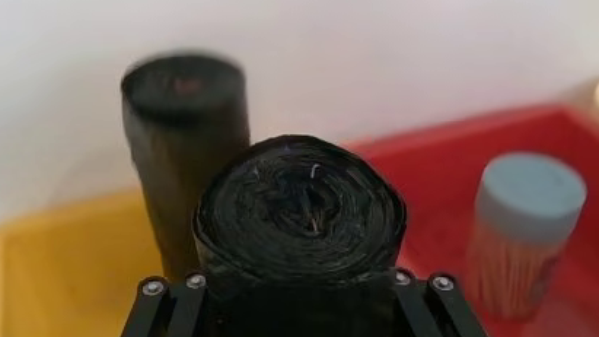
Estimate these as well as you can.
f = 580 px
What's the overall length of the blue-grey-lidded jar? 96 mm.
What's the camera's distance to the blue-grey-lidded jar? 295 mm.
